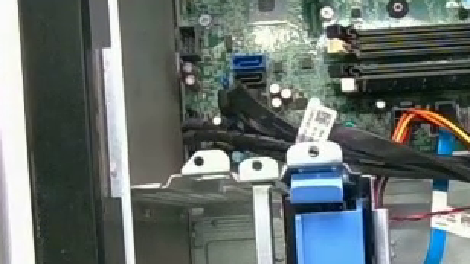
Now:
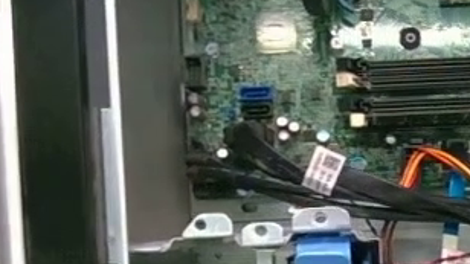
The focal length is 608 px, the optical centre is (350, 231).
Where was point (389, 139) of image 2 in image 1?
[379, 104]
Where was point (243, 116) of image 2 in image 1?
[237, 84]
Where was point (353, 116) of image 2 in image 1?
[343, 81]
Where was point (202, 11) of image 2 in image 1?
out of view
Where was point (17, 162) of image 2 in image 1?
[22, 100]
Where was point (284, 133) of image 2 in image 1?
[277, 100]
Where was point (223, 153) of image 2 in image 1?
[217, 120]
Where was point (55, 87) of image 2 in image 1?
[58, 28]
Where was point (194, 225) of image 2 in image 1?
[193, 161]
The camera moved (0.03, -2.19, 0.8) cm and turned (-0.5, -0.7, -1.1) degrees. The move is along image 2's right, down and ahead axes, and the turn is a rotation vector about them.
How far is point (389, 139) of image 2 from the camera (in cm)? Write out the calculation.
Same point in image 1: (379, 104)
Lens distortion: small
Corrected for the turn = (379, 104) rotated by (0.5, 0.7, 1.1) degrees = (389, 99)
Parallax in y = 99 − 139 = -40 px
Pixels from centre = 99 − 231 = -132 px
Depth = (focal length × move down − pixels from centre × move ahead) ÷ parallax = (608 × (-2.19) − (-132) × 0.8) ÷ (-40) = (-1331.52 − (-105.6)) ÷ (-40) = -1225.92 ÷ (-40) = 30.6 cm
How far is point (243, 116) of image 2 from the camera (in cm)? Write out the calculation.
Same point in image 1: (237, 84)
Lens distortion: small
Corrected for the turn = (237, 84) rotated by (0.5, 0.7, 1.1) degrees = (247, 77)
Parallax in y = 77 − 116 = -39 px
Pixels from centre = 77 − 231 = -154 px
Depth = (focal length × move down − pixels from centre × move ahead) ÷ parallax = (608 × (-2.19) − (-154) × 0.8) ÷ (-39) = (-1331.52 − (-123.2)) ÷ (-39) = -1208.32 ÷ (-39) = 31.0 cm
